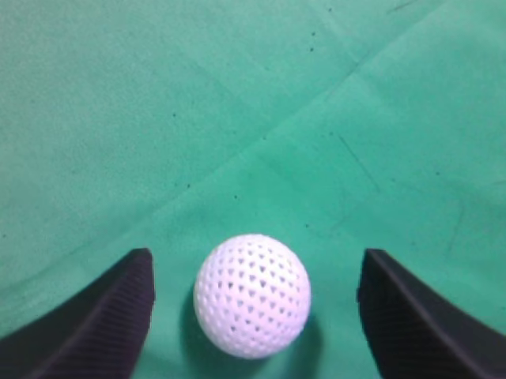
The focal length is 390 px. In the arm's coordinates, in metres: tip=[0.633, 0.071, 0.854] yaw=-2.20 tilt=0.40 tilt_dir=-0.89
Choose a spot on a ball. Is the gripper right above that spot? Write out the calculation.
Ball: pixel (251, 296)
Going straight down, the gripper lands at: (260, 278)
Offset right in the image ≈ -0.002 m
Offset up in the image ≈ -0.005 m
Image right, in the arm's axes = (cos(yaw), sin(yaw)) = (cos(-2.20), sin(-2.20)) = (-0.589, -0.808)
Image up, in the arm's axes = (-sin(yaw), cos(yaw)) = (0.808, -0.589)
Move = offset right × image right + offset up × image up = -0.002 × (-0.589, -0.808) + (-0.005) × (0.808, -0.589) = (-0.003, 0.005) m
Goal = tip + move = (0.633, 0.071) + (-0.003, 0.005) = (0.630, 0.076) m
Distance to move = √((-0.003)² + 0.005²) = 0.006 m
Lined up (within 0.02 m)? 0.006 < 0.02, so yes
